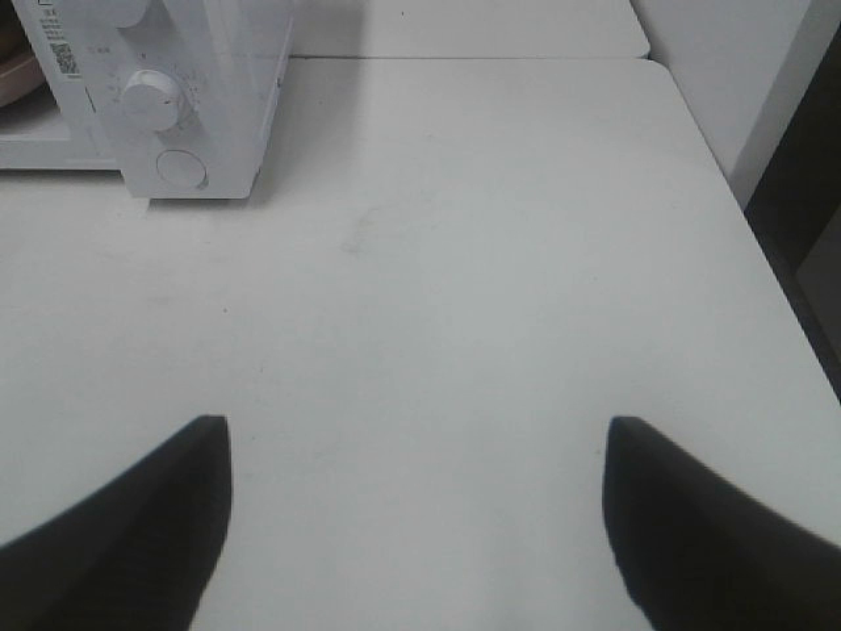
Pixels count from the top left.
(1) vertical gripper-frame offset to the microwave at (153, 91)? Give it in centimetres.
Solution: Should be 4 centimeters up.
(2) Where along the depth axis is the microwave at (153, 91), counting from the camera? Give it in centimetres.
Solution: Maybe 43 centimeters.
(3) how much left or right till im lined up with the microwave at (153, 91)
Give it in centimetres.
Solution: 17 centimeters left to line up with the microwave at (153, 91).
